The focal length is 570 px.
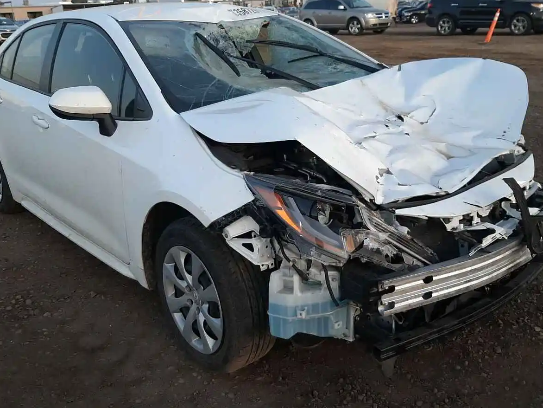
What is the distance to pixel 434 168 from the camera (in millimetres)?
2776

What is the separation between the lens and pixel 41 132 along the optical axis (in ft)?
12.6

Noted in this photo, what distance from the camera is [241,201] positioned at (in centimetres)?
248

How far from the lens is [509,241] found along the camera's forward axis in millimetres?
2699

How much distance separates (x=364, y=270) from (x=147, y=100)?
150 centimetres

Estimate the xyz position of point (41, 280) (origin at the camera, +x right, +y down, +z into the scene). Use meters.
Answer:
(-1.60, 0.53, 3.93)

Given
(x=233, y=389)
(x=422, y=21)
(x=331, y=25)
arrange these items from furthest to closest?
(x=422, y=21), (x=331, y=25), (x=233, y=389)

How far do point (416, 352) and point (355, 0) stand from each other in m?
22.6

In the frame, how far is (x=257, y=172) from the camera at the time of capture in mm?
2628

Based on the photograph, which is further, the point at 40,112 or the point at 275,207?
the point at 40,112

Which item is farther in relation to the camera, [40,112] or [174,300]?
[40,112]

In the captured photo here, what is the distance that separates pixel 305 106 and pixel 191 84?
779mm

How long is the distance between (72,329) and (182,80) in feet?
5.25

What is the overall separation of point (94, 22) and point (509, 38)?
56.2 feet

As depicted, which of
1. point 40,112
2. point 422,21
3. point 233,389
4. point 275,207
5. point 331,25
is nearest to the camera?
point 275,207

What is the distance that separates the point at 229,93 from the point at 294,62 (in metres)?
0.87

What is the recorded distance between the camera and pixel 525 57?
13.6 metres

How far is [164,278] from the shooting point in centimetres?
303

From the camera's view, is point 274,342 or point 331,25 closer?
point 274,342

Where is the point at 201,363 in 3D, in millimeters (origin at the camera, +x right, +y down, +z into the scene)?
(-355, 808, 2896)

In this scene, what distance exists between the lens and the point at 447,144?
303cm

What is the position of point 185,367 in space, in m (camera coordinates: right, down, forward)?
(-0.45, 0.86, 2.99)

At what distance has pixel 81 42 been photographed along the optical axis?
144 inches
